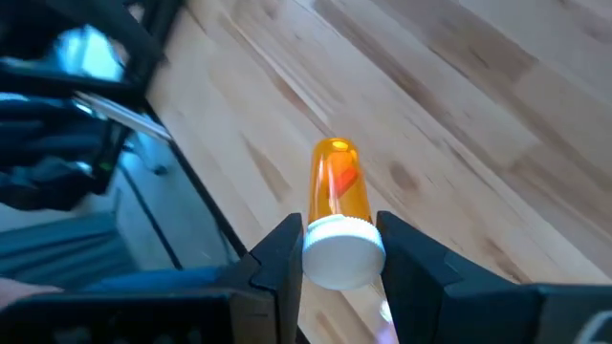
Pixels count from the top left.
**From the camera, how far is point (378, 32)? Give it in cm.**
About 32.4 centimeters from the camera.

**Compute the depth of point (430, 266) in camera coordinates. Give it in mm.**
Depth: 67 millimeters.

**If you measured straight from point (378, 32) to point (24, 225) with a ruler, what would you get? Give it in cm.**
About 284.2 centimeters.

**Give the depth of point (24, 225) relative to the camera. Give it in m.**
2.165 meters, roughly.

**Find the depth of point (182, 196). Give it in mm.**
Approximately 1970 millimeters.

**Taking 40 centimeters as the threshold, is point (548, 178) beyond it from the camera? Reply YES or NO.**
NO

